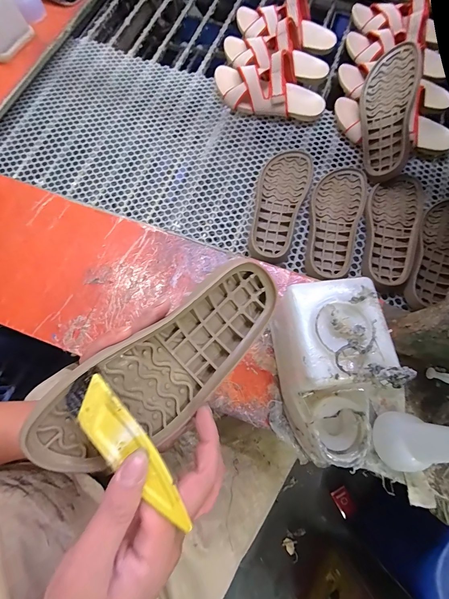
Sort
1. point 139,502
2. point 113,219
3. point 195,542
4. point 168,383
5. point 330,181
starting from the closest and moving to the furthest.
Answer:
point 139,502 → point 168,383 → point 195,542 → point 113,219 → point 330,181

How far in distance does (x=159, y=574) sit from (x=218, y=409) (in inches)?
8.51

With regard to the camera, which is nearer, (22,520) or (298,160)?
(22,520)

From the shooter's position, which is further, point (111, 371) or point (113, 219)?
point (113, 219)

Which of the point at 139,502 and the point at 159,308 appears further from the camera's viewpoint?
the point at 159,308

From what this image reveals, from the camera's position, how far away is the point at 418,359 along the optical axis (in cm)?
41.4

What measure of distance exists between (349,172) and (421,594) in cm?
102.5

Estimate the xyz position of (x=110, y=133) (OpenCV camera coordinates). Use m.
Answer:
(-0.245, -0.356, 0.613)

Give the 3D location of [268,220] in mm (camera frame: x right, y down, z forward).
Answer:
(82, -146, 527)

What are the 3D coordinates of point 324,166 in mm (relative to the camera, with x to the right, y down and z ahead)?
(204, -272, 584)

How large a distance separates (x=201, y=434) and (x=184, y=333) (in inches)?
3.47

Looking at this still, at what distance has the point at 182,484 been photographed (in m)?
0.227

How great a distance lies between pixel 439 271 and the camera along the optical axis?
1.648 feet

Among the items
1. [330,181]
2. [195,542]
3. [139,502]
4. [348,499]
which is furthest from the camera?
[348,499]

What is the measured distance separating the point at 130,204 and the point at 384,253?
18.80 inches

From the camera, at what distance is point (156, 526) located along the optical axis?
0.194 m

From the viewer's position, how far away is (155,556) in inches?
7.27

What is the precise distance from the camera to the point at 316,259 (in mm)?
505

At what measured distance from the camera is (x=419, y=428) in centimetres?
33.8

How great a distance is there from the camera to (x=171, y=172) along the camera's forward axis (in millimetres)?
573

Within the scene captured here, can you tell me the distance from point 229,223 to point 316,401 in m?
0.342

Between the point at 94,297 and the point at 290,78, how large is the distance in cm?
59.1

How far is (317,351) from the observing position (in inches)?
11.83
